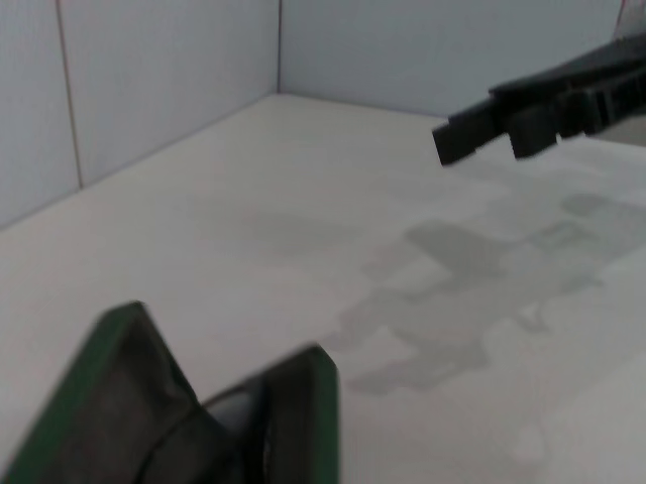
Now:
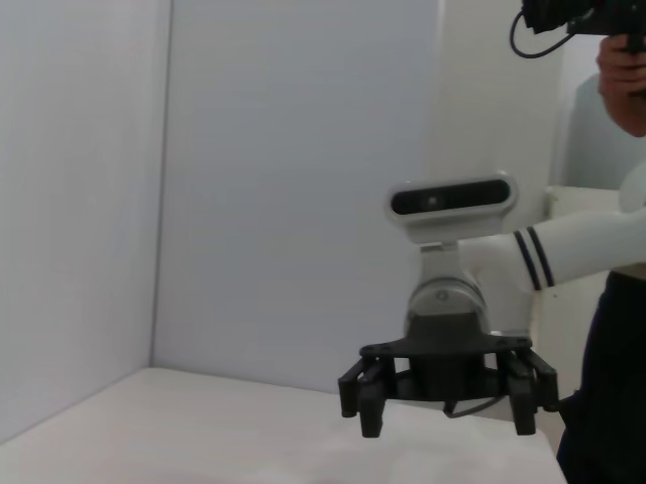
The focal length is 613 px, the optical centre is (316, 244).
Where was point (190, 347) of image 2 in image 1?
[322, 69]
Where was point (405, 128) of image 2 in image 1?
out of view
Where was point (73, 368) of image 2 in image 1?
[193, 83]
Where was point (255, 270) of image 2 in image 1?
out of view
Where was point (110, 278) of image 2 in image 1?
out of view
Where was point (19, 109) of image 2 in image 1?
out of view
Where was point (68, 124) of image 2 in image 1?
out of view
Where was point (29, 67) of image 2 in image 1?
out of view
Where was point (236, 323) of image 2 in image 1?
[381, 37]
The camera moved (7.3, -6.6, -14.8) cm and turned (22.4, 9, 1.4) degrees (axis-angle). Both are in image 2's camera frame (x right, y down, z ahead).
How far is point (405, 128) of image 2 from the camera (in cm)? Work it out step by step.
In image 1: out of view, so can't triangulate
Depth ≈ 84.0 cm
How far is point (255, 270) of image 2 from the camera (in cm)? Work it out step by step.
In image 1: out of view, so can't triangulate
Depth ≈ 90.1 cm
